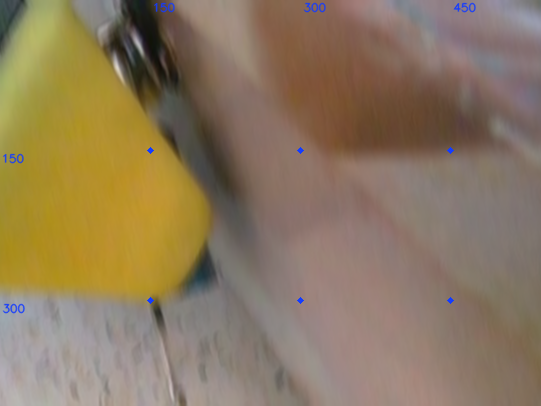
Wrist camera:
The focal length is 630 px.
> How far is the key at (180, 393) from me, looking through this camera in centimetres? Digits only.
14.9
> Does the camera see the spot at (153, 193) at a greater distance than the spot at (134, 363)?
no
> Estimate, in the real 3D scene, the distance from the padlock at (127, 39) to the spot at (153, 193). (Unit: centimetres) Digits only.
2.9
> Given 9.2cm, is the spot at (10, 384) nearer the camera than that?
no
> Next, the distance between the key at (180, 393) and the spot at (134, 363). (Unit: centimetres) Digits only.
1.6
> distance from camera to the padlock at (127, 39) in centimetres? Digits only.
9.6
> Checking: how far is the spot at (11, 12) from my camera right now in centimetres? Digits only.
6.4
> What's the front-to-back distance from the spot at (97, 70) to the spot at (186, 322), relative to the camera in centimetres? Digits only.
9.2
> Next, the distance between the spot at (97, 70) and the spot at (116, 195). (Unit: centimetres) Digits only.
1.5
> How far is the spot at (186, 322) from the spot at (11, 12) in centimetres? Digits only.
11.0
